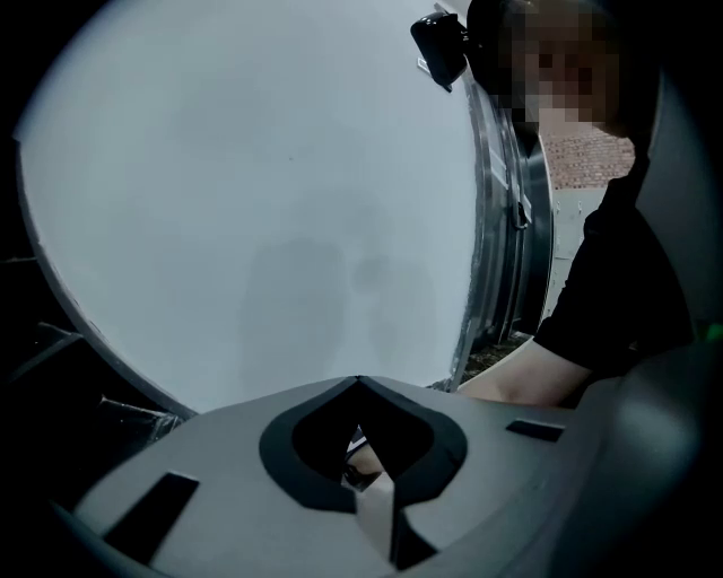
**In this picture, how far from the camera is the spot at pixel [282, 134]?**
~25.4 cm

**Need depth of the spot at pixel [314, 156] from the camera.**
~28.5 cm

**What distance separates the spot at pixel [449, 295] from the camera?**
~49.6 cm

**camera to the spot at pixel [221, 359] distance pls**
~25.5 cm

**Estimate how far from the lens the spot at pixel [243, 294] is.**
~26.6 cm

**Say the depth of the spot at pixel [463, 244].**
~50.4 cm

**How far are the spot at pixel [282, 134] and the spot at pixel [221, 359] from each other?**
~45.0 cm

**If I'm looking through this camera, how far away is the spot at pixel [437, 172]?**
~42.8 cm

